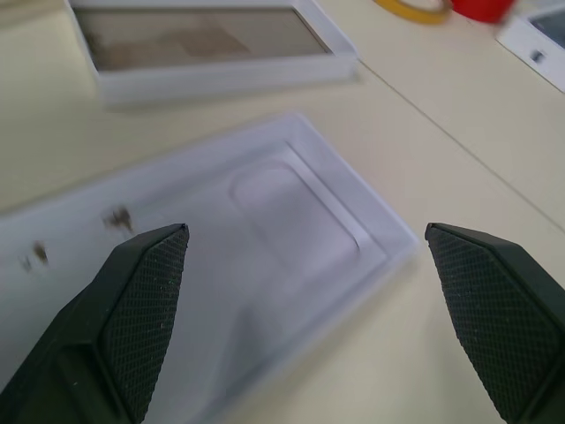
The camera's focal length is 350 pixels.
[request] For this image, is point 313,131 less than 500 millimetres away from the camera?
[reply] Yes.
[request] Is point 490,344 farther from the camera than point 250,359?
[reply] No.
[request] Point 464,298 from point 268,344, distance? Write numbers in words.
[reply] Ninety-two millimetres.
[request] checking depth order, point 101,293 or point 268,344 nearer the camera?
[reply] Point 101,293.
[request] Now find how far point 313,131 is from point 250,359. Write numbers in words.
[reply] One hundred thirty-eight millimetres.
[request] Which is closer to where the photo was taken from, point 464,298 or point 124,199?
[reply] Point 464,298.
